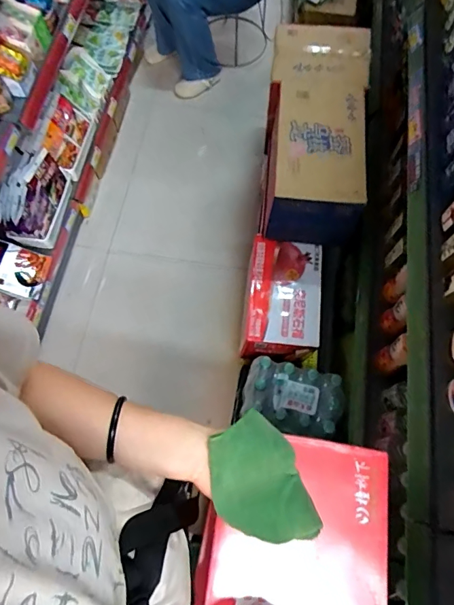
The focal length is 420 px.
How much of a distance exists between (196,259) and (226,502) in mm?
1352

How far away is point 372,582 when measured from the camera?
1.622 ft

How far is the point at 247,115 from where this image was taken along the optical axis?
1.89 metres

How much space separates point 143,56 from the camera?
185.5 cm

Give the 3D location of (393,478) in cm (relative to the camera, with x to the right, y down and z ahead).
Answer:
(33.6, 35.6, 83.9)

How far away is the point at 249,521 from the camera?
1.550ft

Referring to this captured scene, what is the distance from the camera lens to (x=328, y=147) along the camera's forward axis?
1.05 metres

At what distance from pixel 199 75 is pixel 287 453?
186.7cm

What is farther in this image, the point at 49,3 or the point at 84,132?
the point at 84,132

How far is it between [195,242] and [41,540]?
158.4 centimetres

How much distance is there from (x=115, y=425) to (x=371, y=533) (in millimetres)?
342

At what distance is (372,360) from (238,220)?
3.062 ft

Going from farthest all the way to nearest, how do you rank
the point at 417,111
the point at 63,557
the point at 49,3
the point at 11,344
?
the point at 49,3
the point at 417,111
the point at 11,344
the point at 63,557

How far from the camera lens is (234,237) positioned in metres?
1.75

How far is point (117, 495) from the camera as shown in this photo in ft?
1.42

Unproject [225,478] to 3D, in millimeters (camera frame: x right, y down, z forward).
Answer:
(-1, 190, 448)

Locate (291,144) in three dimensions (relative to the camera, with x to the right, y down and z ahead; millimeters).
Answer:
(162, -395, 1039)

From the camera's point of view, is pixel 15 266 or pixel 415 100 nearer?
pixel 415 100

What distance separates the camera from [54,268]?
147.4cm

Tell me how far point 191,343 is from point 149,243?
46.7 cm

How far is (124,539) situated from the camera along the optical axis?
38.9 cm

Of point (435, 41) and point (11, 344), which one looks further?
point (435, 41)

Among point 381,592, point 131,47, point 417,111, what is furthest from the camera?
point 131,47
